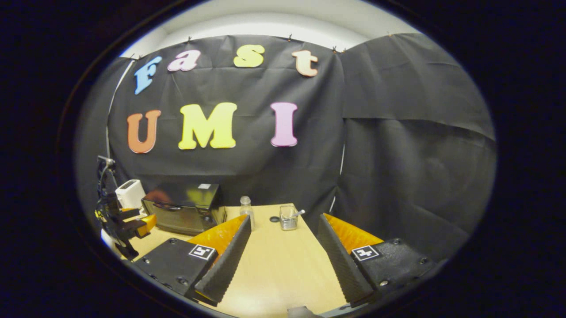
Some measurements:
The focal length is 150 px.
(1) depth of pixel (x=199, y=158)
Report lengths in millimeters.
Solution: approximately 725 mm
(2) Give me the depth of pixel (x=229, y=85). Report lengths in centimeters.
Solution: approximately 68.4 cm
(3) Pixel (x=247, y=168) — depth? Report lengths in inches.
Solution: approximately 31.4 in
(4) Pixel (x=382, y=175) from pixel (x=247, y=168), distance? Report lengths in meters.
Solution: approximately 0.739 m
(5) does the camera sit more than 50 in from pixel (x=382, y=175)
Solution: no
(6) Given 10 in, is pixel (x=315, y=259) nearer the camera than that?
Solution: no
